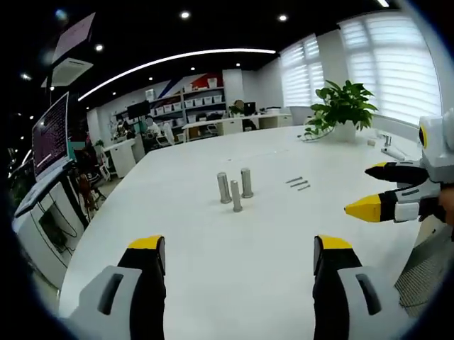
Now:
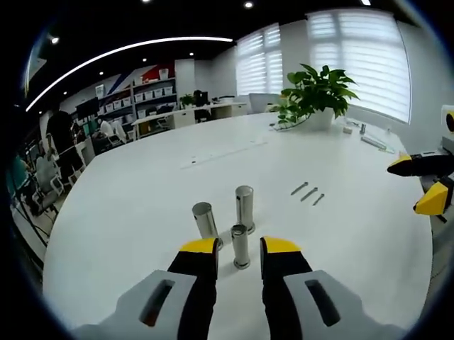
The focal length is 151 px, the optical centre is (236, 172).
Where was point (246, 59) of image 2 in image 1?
[290, 71]
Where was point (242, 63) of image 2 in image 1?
[286, 74]
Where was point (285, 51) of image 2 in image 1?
[324, 62]
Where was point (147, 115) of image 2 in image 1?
[197, 120]
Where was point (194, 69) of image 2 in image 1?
[242, 79]
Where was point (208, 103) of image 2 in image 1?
[256, 113]
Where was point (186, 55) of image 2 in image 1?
[233, 66]
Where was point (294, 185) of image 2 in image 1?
[291, 178]
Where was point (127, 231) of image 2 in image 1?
[176, 192]
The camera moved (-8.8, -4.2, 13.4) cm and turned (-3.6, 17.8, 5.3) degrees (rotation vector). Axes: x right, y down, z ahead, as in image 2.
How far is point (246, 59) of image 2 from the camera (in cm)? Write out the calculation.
In image 1: (290, 71)
Lens distortion: too large to triangulate
Depth ≈ 322.1 cm
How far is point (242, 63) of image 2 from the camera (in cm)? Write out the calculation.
In image 1: (286, 74)
Lens distortion: too large to triangulate
Depth ≈ 340.5 cm
